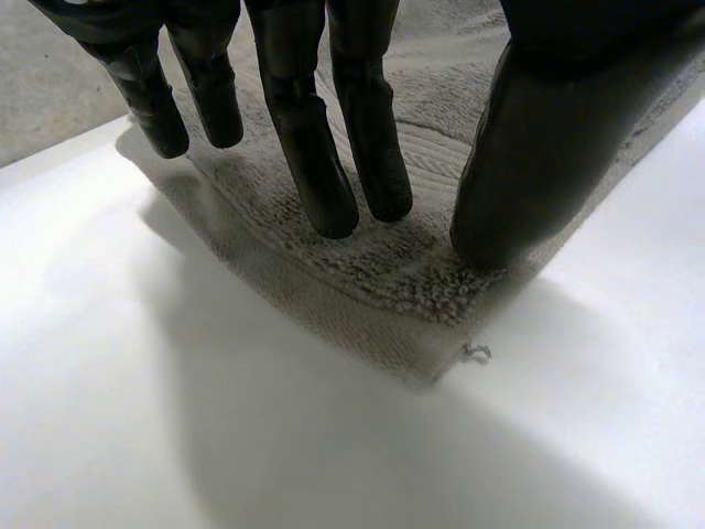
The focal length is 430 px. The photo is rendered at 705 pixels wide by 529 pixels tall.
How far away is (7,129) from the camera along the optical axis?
49.0 cm

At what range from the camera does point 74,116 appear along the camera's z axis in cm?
52.4

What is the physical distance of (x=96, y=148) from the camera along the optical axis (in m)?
0.451

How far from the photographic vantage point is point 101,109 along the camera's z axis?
53.9cm

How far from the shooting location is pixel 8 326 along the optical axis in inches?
6.79

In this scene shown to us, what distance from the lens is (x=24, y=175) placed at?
43.2cm

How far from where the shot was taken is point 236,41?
2.005ft

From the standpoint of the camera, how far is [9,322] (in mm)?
175
